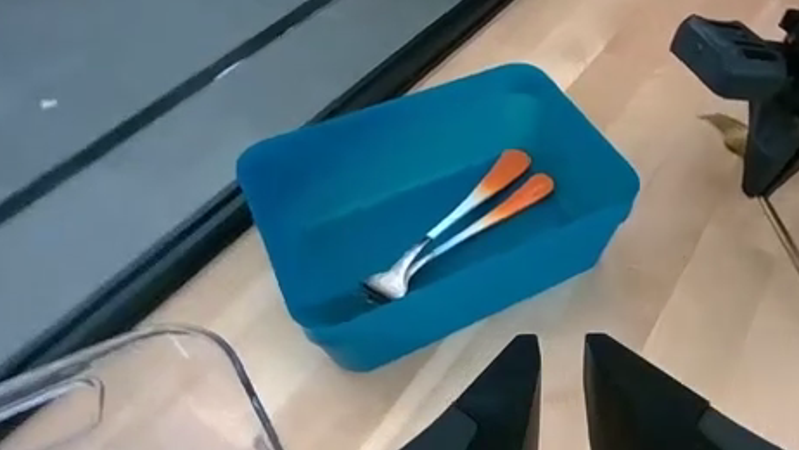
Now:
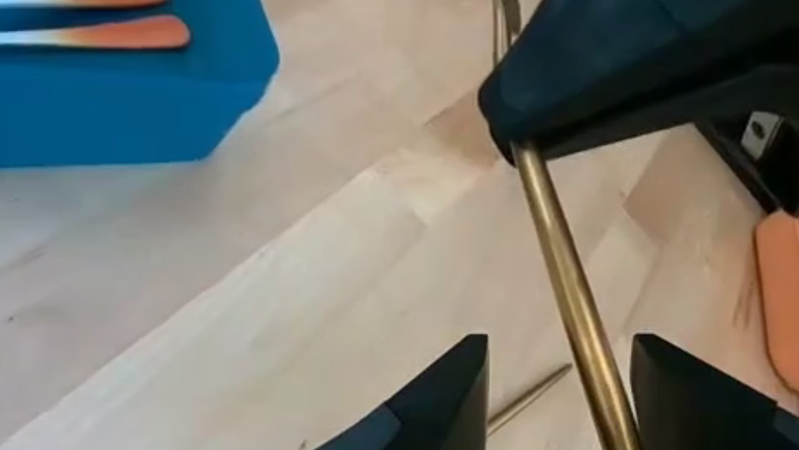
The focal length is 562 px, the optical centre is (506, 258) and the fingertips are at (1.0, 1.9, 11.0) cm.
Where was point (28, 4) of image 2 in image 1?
[470, 208]
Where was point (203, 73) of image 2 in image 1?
[574, 208]
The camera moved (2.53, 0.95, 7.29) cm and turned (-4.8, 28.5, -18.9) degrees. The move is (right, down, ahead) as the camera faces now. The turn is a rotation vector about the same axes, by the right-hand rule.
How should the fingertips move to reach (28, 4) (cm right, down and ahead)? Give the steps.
In image 1: (470, 208)
Lens distortion: small
Without the rotation = (470, 208) rotated by (4.8, -28.5, 18.9) degrees = (188, 85)
Disparity in x = 188 - 28 = 160 px
Pixels from centre = 188 - 506 = -318 px
Depth = (focal length * move right - pixels from centre * move ahead) / disparity = (562 * 2.53 - (-318) * 7.29) / 160 = (1421.86 - (-2318.22)) / 160 = 3740.08 / 160 = 23.4 cm
Right of the camera: about -20.2 cm
Down from the camera: about -10.7 cm
From the fingertips = (right, down, depth) - fingertips = (-20.2, -10.7, 23.4) - (1.0, 1.9, 11.0) = (-21.2, -12.6, 12.4) cm
Would closing now pinch that exact spot? no
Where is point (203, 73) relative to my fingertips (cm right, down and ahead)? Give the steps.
In image 1: (574, 208)
Lens distortion: small
Without the rotation = (574, 208) rotated by (4.8, -28.5, 18.9) degrees = (311, 133)
Disparity in x = 311 - 203 = 108 px
Pixels from centre = 311 - 506 = -195 px
Depth = (focal length * move right - pixels from centre * move ahead) / disparity = (562 * 2.53 - (-195) * 7.29) / 108 = (1421.86 - (-1421.55)) / 108 = 2843.41 / 108 = 26.3 cm
Right of the camera: about -14.4 cm
Down from the camera: about -8.7 cm
From the fingertips = (right, down, depth) - fingertips = (-14.4, -8.7, 26.3) - (1.0, 1.9, 11.0) = (-15.4, -10.6, 15.3) cm
Would closing now pinch that exact spot? no
